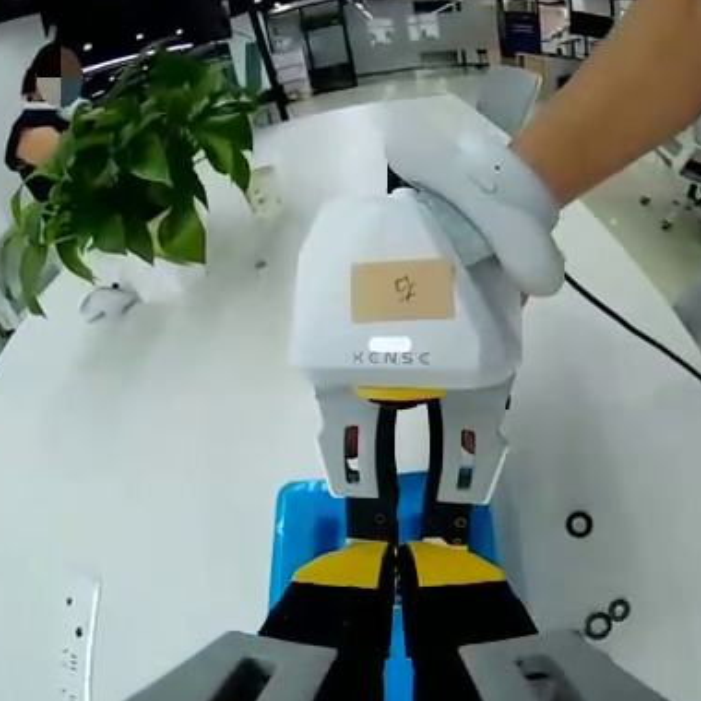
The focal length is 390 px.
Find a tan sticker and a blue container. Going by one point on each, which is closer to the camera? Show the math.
Tan sticker: at (390, 290), depth ≈ 9.6 cm
Blue container: at (310, 517), depth ≈ 23.6 cm
Comparison: 9.6 < 23.6
Closer to the camera: tan sticker
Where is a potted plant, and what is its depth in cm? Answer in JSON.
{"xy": [122, 170], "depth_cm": 27.6}
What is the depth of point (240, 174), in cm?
43.5
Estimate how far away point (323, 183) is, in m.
0.677
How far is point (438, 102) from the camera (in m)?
1.146
